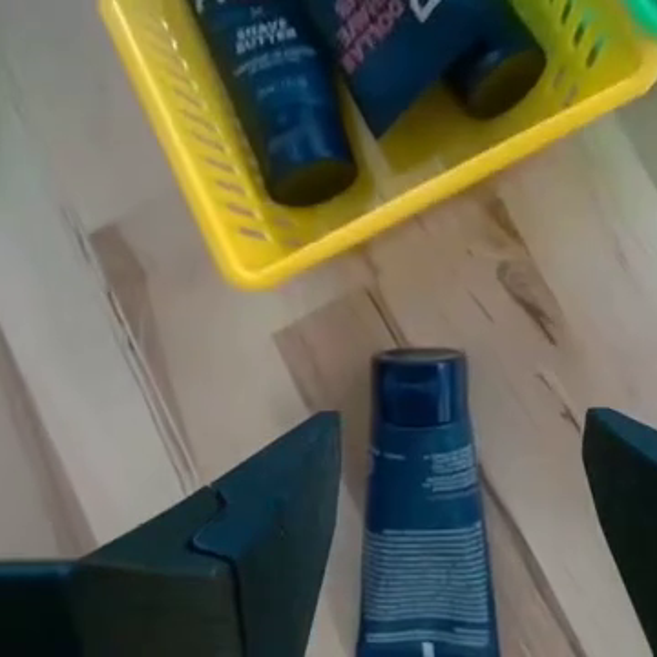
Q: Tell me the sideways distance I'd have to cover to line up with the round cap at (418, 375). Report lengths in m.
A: 0.010 metres to the left
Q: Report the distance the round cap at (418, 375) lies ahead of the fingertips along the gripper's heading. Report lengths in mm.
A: 53 millimetres
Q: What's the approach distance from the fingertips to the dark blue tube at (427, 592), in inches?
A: 1.6 inches
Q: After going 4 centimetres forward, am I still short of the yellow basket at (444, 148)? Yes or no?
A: yes
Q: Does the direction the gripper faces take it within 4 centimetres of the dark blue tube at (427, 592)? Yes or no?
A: no
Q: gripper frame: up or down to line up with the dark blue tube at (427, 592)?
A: down
